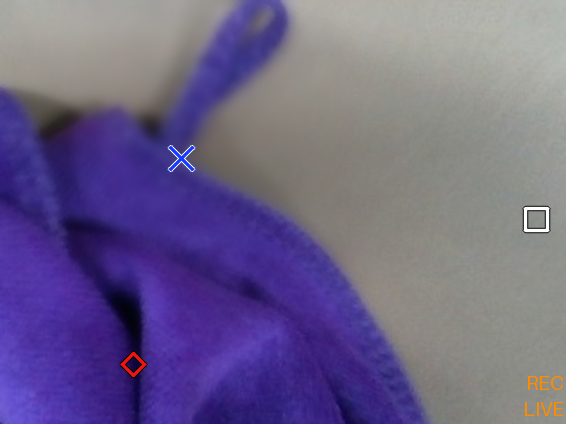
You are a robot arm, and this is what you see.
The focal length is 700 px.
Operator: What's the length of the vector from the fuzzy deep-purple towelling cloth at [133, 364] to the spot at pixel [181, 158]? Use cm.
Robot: 4.5 cm.
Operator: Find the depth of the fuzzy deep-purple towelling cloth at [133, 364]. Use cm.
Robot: 13.2 cm.
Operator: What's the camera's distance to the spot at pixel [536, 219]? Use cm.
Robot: 16.7 cm.
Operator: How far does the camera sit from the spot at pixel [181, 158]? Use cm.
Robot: 14.9 cm.
